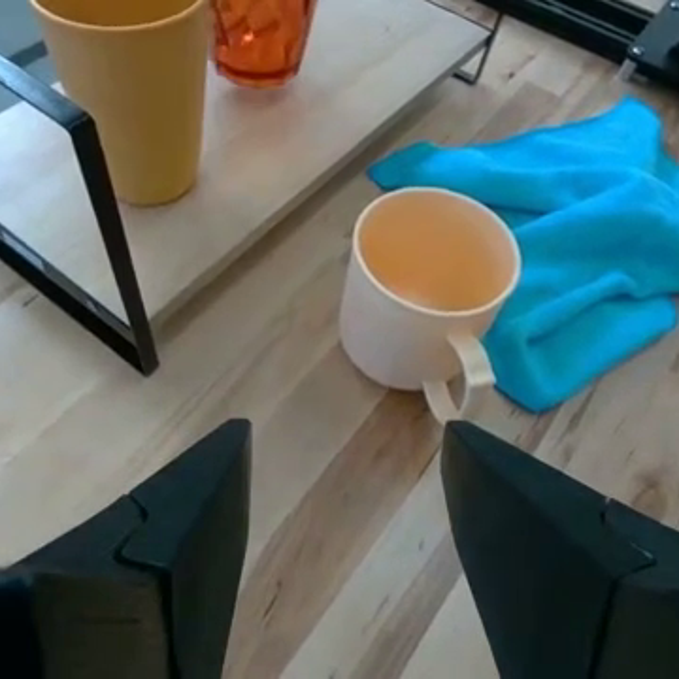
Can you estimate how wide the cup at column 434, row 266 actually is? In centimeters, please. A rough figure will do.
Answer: 8
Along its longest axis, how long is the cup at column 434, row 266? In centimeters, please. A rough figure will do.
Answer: 11
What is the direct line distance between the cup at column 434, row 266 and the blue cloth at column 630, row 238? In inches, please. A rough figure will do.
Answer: 6
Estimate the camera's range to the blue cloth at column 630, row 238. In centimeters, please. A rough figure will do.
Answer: 41
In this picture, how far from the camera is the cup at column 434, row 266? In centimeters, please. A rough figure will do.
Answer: 37
